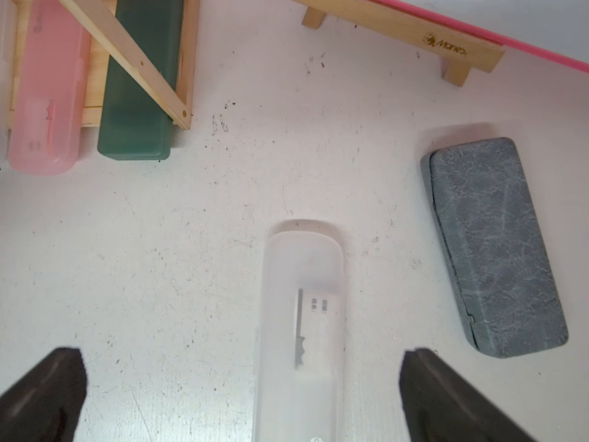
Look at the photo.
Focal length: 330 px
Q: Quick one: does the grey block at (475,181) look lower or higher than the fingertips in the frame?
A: higher
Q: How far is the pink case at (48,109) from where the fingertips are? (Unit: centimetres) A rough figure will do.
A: 37 centimetres
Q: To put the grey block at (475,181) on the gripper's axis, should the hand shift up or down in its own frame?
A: down
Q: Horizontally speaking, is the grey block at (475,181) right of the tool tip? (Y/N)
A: Y
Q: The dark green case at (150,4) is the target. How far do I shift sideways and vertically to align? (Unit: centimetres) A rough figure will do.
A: left by 11 centimetres and up by 9 centimetres
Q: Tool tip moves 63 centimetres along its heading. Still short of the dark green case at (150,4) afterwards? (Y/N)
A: N
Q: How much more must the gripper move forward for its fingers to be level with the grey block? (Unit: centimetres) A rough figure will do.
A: 19 centimetres
